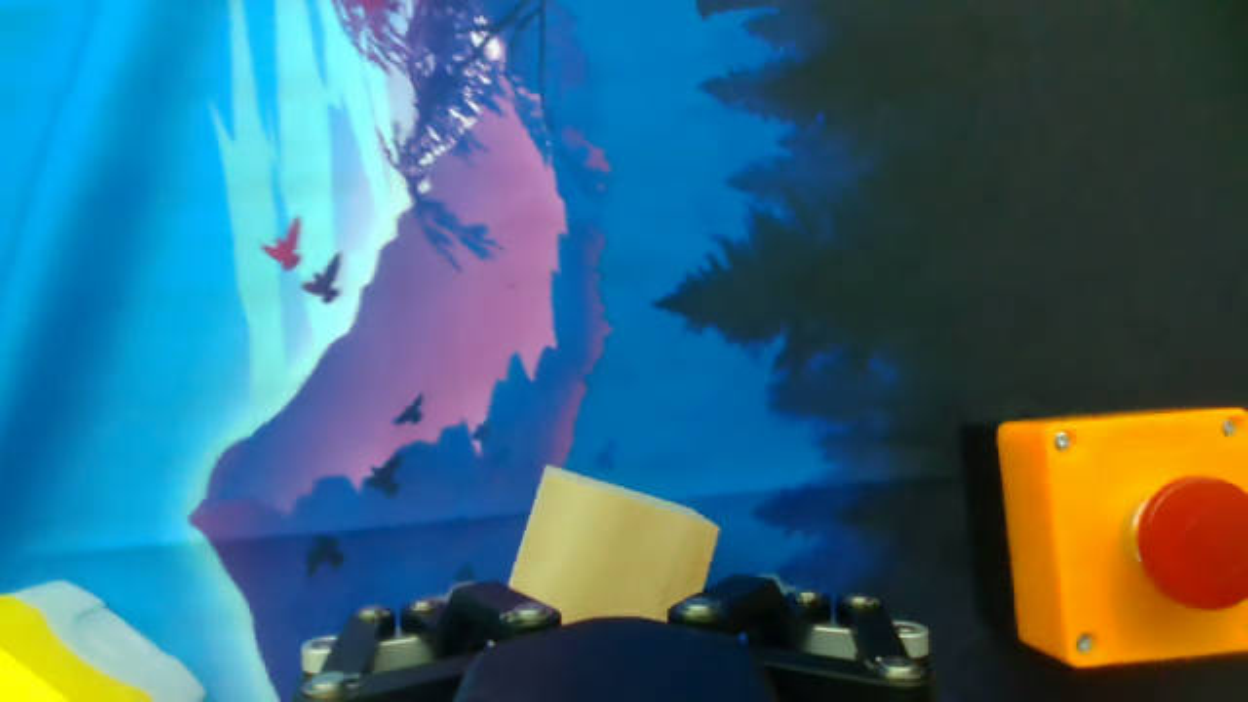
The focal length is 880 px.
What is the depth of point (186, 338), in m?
0.33
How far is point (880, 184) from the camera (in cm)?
35.3
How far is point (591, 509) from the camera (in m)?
0.28
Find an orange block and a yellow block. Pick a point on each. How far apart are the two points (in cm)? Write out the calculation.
Orange block: at (1112, 605), depth ≈ 28.0 cm
Yellow block: at (617, 546), depth ≈ 27.9 cm
Gap across the image ≈ 15.8 cm
Depth gap = 28.0 - 27.9 = 0.1 cm
Total distance = sqrt(gap across the image^2 + depth gap^2) = sqrt(15.8^2 + 0.1^2) = 15.8 cm
